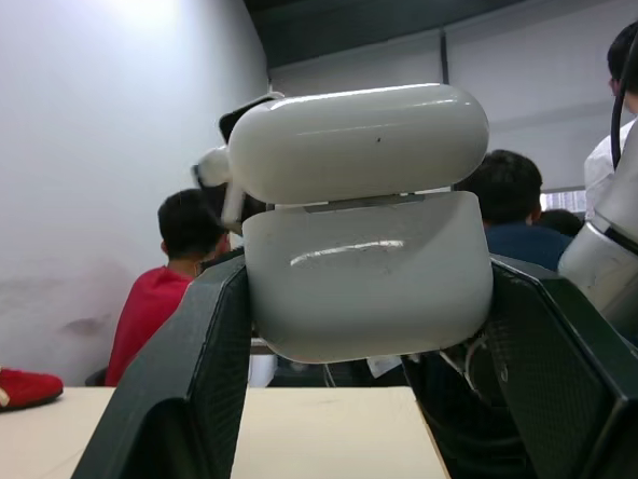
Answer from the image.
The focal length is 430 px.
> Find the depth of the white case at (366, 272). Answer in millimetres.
86
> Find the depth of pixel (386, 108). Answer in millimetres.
81
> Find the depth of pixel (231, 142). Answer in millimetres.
88
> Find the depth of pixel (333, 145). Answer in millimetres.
81
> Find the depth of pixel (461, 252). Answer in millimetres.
87
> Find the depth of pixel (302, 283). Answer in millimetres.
86
